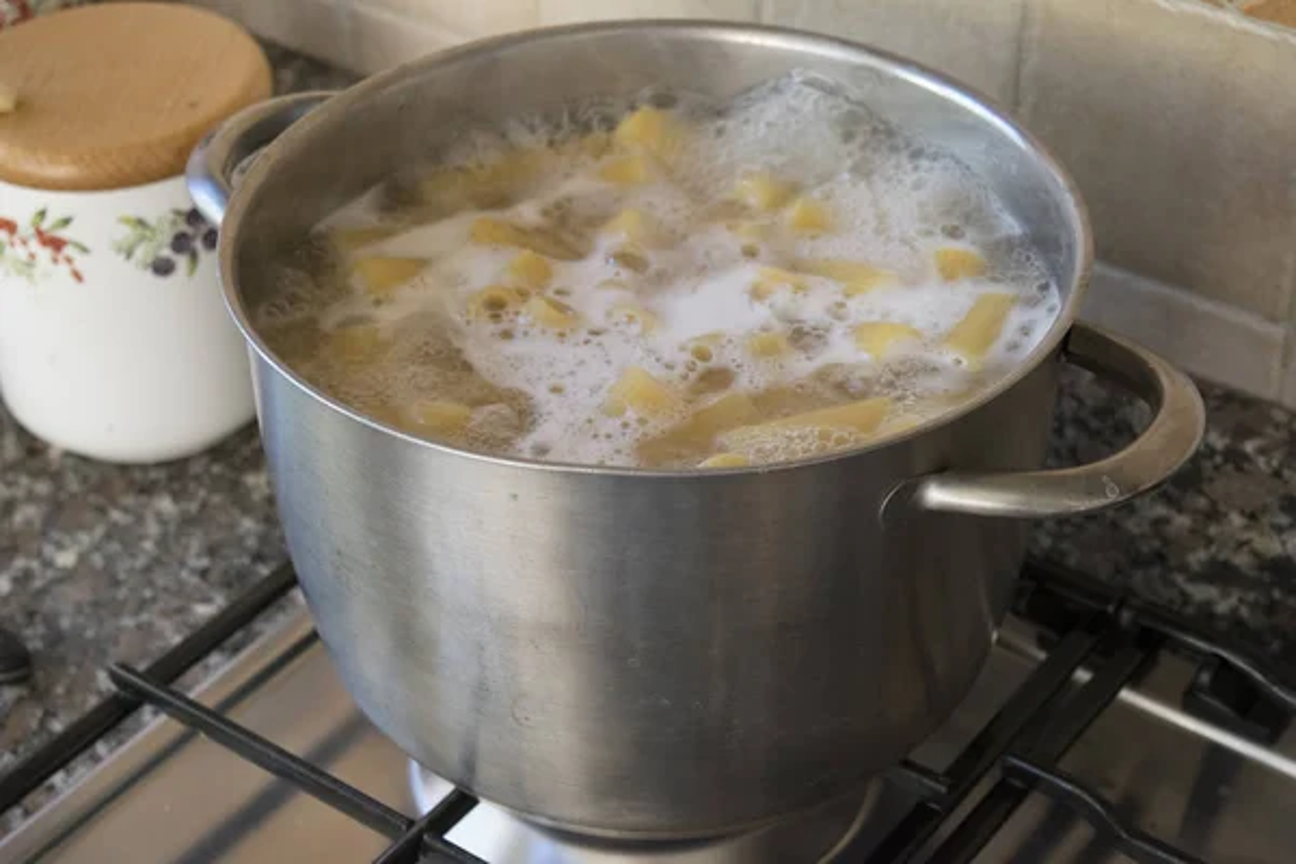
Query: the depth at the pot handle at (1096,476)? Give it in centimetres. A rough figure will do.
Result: 66 centimetres.
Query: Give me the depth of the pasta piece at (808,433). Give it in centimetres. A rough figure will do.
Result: 73 centimetres.
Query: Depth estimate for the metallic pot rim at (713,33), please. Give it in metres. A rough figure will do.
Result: 0.83 metres.
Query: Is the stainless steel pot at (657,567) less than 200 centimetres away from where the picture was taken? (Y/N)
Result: Y.
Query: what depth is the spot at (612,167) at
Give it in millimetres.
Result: 859 millimetres.
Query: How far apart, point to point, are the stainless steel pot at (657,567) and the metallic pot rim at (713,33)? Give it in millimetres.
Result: 237 millimetres.
